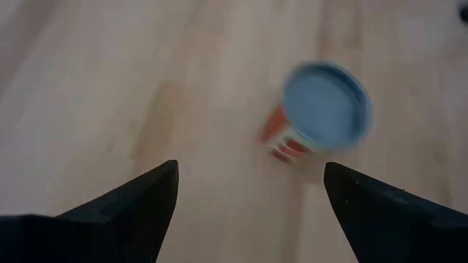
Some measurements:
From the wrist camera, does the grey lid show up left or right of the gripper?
right
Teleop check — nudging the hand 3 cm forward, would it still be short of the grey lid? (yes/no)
Yes.
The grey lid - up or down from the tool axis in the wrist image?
up
